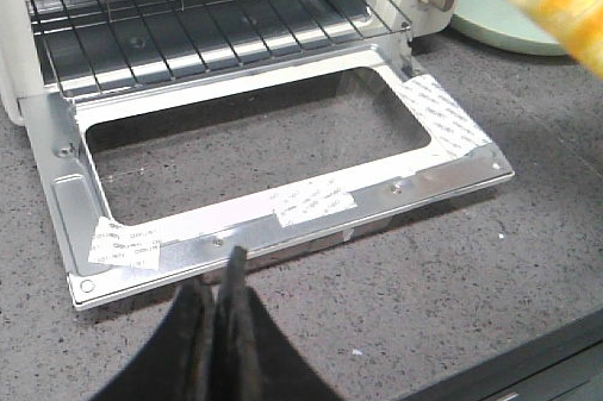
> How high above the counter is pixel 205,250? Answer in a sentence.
Its height is 3.3 cm.
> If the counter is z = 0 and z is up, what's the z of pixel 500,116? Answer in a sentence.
It's 0.0 cm up.
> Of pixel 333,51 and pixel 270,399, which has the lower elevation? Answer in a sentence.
Pixel 333,51 is lower.
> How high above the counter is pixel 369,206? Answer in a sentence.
It's 3.3 cm up.
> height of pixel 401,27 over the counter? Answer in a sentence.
It's 4.2 cm up.
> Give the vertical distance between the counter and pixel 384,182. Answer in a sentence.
Its height is 3.4 cm.
